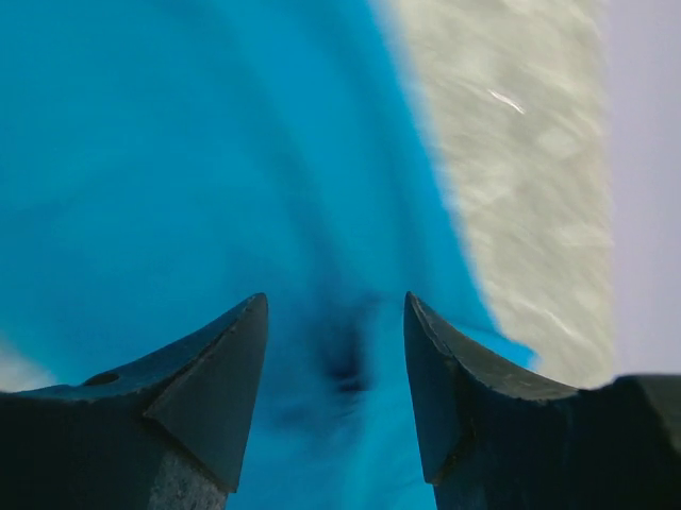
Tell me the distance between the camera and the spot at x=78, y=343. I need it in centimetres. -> ~18.2 cm
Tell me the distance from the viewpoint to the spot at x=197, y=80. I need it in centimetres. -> ~17.9 cm
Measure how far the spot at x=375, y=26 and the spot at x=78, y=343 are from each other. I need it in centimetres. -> ~20.5 cm
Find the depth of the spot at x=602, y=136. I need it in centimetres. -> ~30.1 cm
